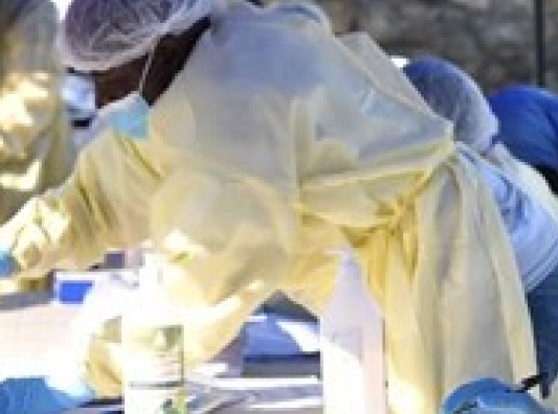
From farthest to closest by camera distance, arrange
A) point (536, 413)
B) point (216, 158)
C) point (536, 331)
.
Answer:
1. point (536, 331)
2. point (216, 158)
3. point (536, 413)

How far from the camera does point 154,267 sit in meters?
3.47

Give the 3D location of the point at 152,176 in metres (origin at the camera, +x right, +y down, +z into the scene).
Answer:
(-0.22, -0.05, 3.88)

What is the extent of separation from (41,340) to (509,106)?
1.82 metres

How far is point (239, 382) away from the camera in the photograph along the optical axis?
12.1 feet

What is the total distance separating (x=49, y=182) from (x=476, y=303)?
3202 mm

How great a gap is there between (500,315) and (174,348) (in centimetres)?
79

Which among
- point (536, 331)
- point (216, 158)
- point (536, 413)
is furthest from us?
point (536, 331)

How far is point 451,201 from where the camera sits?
3599mm

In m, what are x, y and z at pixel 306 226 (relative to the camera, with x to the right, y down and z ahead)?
(0.04, 0.03, 3.51)

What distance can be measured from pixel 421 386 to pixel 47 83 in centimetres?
300

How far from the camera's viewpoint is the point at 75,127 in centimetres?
727

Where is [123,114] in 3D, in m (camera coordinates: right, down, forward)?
(-0.25, -0.15, 3.51)

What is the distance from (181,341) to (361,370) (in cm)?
25

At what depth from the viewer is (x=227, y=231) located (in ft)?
10.8

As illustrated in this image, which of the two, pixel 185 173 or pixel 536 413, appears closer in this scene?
pixel 536 413

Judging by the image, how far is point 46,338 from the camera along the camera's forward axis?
4176 millimetres

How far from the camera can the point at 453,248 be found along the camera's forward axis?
11.8ft

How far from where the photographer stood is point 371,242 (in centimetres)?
365

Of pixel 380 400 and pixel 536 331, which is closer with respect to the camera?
pixel 380 400

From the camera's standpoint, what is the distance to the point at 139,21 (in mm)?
3461

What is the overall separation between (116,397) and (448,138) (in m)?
0.69

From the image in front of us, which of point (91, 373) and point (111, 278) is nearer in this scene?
point (91, 373)
